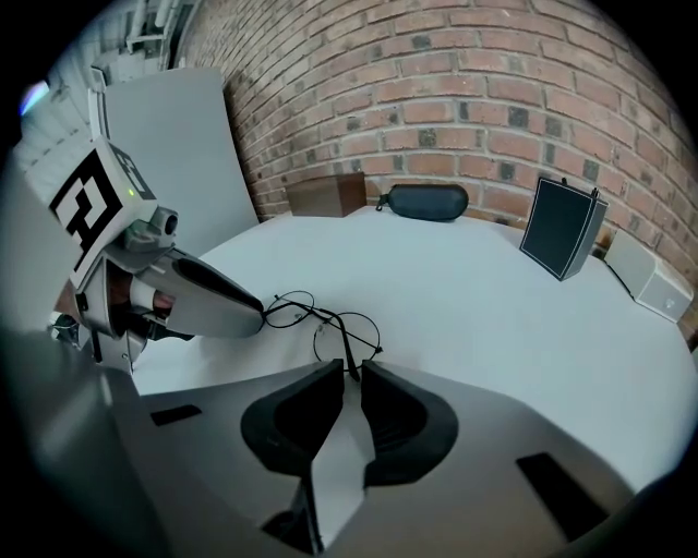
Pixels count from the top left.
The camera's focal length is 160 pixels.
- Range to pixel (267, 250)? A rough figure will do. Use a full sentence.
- As far as I can tell, pixel (267, 250) is 316 millimetres from the camera.
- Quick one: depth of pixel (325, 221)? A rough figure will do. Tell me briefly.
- In camera coordinates, pixel (325, 221) has a depth of 389 millimetres.
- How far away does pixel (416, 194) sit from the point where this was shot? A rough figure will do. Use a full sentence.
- As far as I can tell, pixel (416, 194) is 291 millimetres from the camera.
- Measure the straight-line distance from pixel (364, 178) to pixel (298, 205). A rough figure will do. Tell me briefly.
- Between pixel (364, 178) and pixel (298, 205), the distance is 206 millimetres.
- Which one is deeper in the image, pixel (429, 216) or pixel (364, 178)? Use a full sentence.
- Of pixel (364, 178) and pixel (429, 216), the one farther from the camera is pixel (364, 178).
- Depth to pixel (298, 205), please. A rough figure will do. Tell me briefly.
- The camera depth at pixel (298, 205) is 446 millimetres.
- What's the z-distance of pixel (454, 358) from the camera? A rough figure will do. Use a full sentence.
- Relative to the camera, pixel (454, 358) sits at a depth of 109 millimetres.
